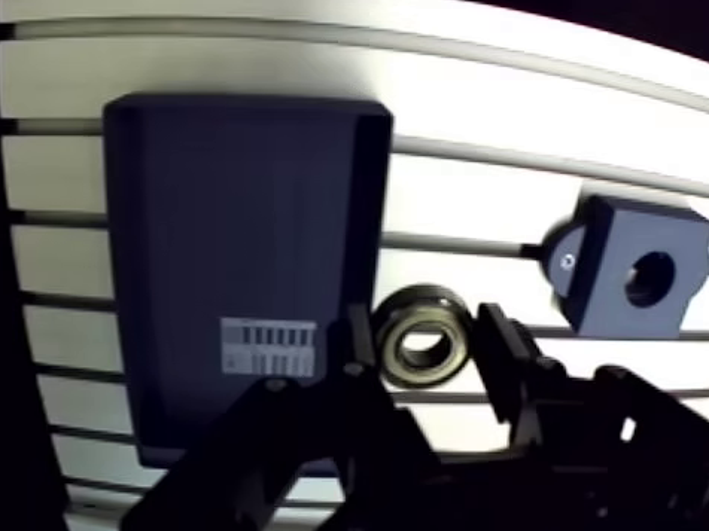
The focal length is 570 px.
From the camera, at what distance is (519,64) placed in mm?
265

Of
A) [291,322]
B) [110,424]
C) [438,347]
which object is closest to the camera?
[438,347]

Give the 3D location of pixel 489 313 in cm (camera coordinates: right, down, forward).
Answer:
(4.0, 1.4, 16.8)

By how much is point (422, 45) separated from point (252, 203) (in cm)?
11.2

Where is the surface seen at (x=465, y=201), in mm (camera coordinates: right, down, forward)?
(56, -32, 286)

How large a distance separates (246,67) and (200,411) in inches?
7.69

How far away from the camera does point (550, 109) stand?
0.269 meters

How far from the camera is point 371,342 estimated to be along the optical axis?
15.2 cm

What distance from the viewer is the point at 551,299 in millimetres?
316

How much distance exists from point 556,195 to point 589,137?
0.118 feet

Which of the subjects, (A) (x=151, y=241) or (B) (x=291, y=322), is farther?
(B) (x=291, y=322)

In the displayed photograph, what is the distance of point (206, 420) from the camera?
0.323 meters

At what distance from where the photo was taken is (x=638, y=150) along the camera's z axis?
281 mm

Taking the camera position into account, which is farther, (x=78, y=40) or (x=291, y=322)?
(x=291, y=322)

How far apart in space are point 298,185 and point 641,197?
19.0cm

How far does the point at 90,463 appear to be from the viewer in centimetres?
34.4

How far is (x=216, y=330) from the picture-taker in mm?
299

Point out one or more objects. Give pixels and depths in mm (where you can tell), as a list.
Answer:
- dark tray (240, 253): 282 mm
- bearing (399, 330): 174 mm
- housing (632, 266)
